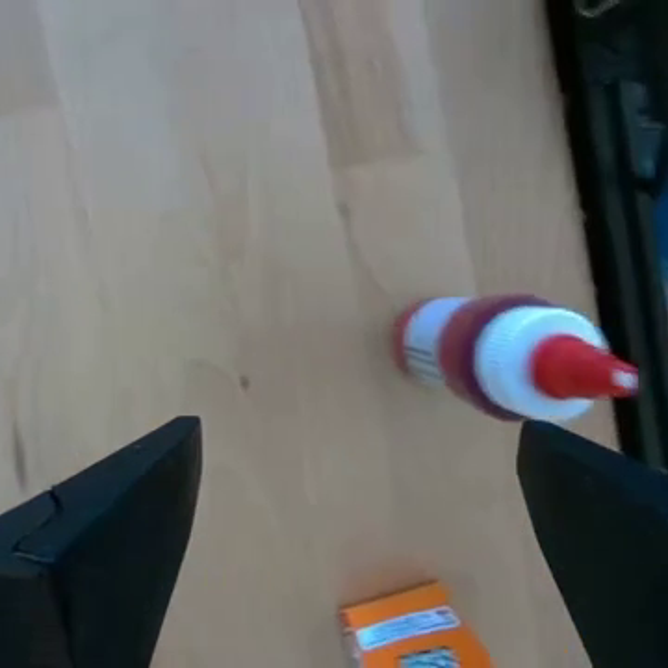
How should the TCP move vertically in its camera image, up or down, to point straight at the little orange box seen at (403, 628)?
Down.
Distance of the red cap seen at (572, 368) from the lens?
12.9 cm.
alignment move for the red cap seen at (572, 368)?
Right 4.8 cm, up 0.6 cm.
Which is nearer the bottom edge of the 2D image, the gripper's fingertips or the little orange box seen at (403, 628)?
The little orange box seen at (403, 628).
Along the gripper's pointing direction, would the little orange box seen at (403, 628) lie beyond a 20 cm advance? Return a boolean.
False
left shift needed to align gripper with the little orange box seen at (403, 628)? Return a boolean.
False
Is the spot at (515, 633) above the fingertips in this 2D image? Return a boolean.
False.
